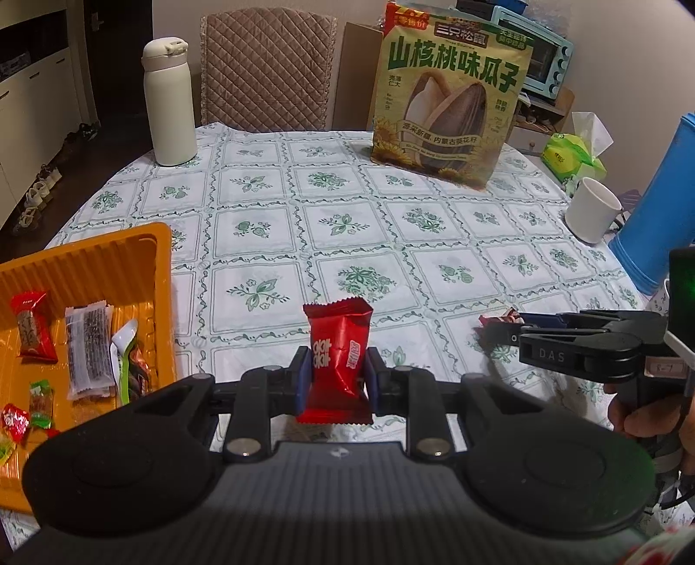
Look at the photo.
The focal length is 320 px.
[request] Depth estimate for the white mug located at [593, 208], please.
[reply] 37 centimetres
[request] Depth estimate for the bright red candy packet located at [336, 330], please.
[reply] 14 centimetres
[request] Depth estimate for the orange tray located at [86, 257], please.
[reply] 21 centimetres
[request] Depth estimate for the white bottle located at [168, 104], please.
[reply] 34 centimetres
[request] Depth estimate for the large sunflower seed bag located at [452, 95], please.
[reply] 35 centimetres
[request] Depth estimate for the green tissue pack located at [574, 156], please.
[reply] 51 centimetres
